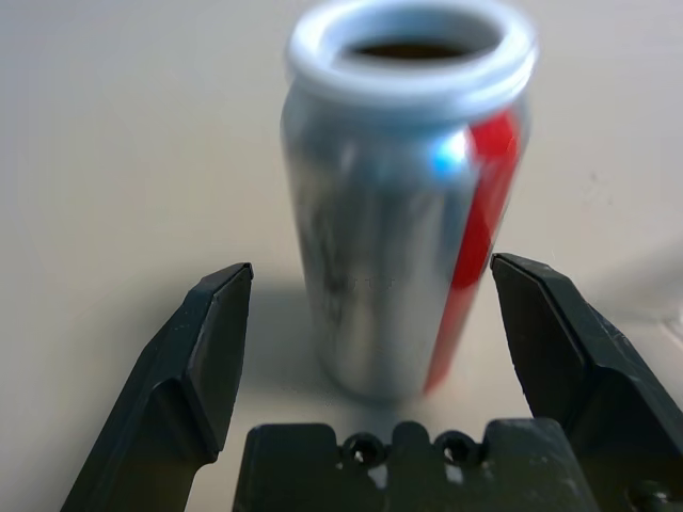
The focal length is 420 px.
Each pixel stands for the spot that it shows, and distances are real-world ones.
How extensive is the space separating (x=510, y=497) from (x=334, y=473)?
0.077 feet

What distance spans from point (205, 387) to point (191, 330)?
0.012 m

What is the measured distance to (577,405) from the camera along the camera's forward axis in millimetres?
78

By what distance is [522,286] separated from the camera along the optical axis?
0.100 m

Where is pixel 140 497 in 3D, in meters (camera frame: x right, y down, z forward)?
(-0.031, 0.037, 0.065)

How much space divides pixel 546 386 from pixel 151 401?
77mm

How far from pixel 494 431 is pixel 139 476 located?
0.182 feet

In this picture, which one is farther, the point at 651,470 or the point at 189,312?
the point at 189,312

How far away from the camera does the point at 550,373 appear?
0.087 m

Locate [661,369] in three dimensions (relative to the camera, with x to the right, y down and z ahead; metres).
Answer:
(0.104, 0.036, 0.136)

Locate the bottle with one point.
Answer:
[406,204]

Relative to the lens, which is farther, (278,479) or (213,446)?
(213,446)

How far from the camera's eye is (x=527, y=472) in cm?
5.8

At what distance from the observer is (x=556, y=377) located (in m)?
0.085

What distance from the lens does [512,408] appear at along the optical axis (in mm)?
134

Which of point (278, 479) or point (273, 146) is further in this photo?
point (273, 146)

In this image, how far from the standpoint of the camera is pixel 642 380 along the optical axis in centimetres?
7.0

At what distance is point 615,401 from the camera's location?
7.3 centimetres
